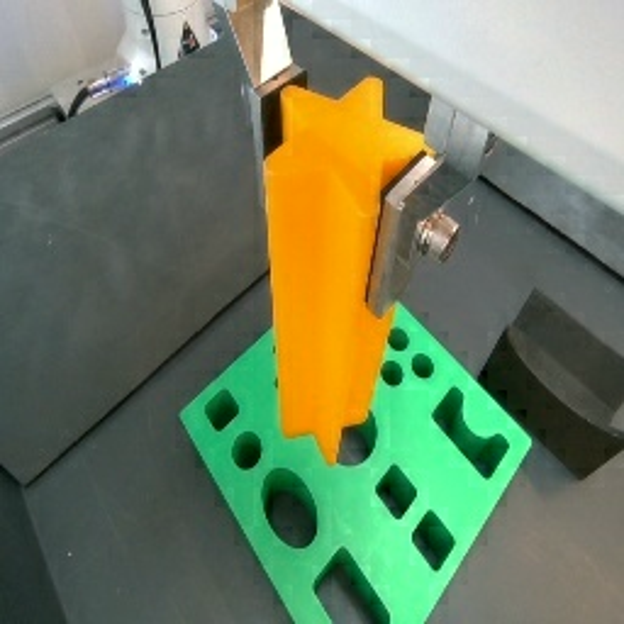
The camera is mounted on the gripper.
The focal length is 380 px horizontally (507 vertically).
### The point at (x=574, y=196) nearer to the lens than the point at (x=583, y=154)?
Nope

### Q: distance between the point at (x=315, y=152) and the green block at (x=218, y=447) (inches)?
Roughly 10.4 in

